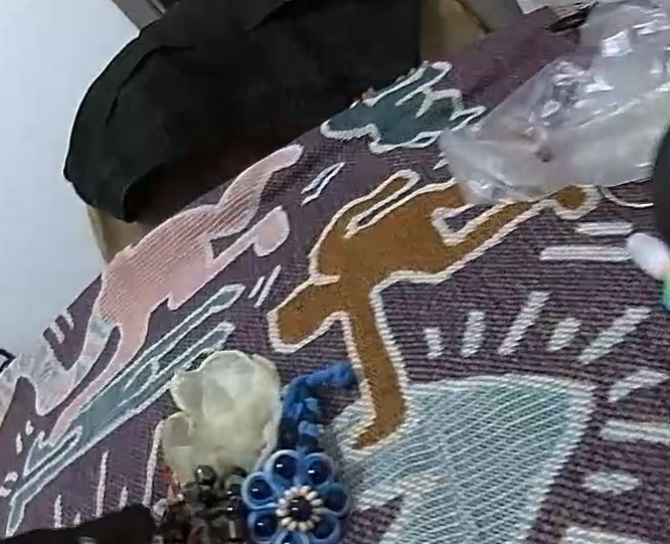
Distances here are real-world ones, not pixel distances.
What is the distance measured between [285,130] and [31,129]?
1.240 m

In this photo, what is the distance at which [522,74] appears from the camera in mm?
385

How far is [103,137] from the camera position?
2.244 feet

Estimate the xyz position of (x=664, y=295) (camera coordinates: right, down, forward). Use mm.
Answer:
(110, 3, 188)

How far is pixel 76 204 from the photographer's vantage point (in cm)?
172.1

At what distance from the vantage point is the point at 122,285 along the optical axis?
1.617ft

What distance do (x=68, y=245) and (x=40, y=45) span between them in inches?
24.46

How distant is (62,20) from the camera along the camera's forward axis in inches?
57.91

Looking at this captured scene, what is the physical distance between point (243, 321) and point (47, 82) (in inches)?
59.45

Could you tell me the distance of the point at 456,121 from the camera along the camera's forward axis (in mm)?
394

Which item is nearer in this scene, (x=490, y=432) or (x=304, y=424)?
(x=490, y=432)

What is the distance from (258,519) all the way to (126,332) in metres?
0.295

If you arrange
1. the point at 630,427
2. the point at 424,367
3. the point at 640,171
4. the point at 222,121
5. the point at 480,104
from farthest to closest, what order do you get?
1. the point at 222,121
2. the point at 480,104
3. the point at 424,367
4. the point at 640,171
5. the point at 630,427

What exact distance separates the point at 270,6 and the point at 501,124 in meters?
0.446

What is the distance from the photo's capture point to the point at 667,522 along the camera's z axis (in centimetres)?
13.9

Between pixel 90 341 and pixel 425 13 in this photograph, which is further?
pixel 425 13

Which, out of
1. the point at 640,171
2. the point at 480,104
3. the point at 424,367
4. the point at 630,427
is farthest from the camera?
the point at 480,104

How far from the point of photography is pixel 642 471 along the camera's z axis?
0.512 ft

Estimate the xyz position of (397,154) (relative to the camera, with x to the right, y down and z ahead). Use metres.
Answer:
(0.040, -0.077, 0.397)

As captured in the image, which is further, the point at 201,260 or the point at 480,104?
the point at 201,260

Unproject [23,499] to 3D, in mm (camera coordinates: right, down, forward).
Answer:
(-226, 151, 382)

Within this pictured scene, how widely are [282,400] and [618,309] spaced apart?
0.475 feet

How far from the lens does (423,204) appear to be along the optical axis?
1.086ft
